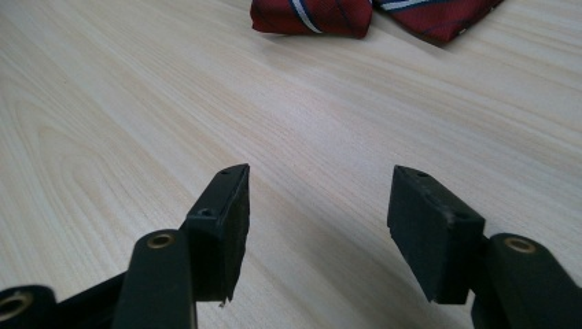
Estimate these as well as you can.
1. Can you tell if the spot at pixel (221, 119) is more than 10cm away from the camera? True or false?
true
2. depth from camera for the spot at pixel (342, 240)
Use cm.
12.5cm
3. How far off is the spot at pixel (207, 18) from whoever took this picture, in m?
0.206m
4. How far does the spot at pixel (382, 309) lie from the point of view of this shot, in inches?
4.4in
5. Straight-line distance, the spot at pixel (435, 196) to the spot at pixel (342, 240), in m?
0.058m
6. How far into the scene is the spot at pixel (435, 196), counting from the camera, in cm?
7.4cm
